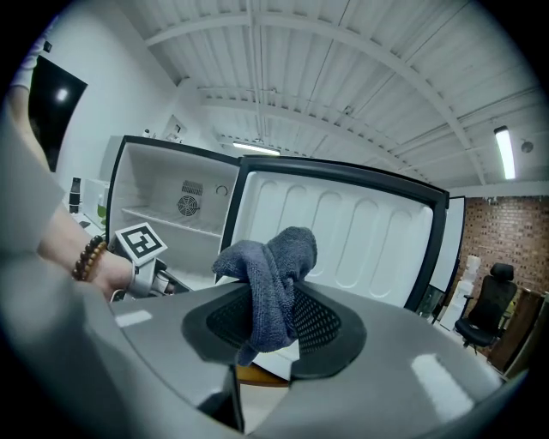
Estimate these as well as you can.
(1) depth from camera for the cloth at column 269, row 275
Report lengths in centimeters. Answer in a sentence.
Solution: The camera is 9.3 centimeters from the cloth at column 269, row 275.
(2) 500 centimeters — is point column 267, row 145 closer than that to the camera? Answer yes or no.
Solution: Yes
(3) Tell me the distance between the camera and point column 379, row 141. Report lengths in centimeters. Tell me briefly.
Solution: 187.5 centimeters or so.
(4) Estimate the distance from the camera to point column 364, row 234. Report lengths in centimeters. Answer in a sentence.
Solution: I'd say 18.3 centimeters.
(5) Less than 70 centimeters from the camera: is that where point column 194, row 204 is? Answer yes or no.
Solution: Yes
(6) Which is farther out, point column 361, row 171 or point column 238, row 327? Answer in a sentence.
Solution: That's point column 361, row 171.
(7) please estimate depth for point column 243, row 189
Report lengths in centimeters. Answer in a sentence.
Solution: That's 26.8 centimeters.
